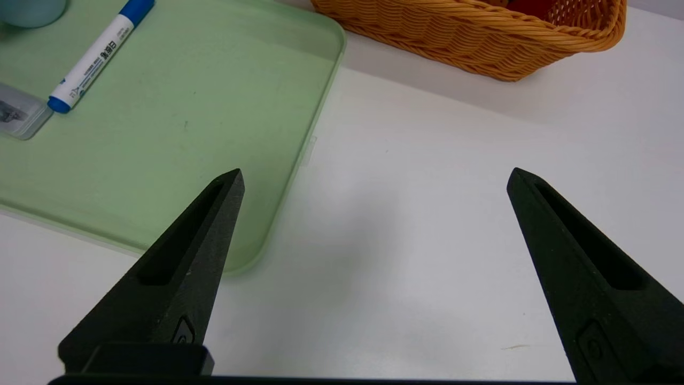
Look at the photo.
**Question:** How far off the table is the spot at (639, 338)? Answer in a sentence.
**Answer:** It's 0.206 m up.

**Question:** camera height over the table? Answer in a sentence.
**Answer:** The camera is at 0.266 m.

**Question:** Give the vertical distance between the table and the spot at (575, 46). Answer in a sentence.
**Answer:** It's 0.082 m up.

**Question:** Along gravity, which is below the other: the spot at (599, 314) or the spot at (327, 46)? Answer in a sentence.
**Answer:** The spot at (327, 46) is lower.

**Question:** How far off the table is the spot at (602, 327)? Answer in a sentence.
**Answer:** It's 0.196 m up.

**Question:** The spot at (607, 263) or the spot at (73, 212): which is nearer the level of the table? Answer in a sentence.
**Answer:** The spot at (73, 212) is lower.

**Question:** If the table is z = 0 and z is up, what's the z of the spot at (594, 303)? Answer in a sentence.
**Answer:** It's 0.195 m up.

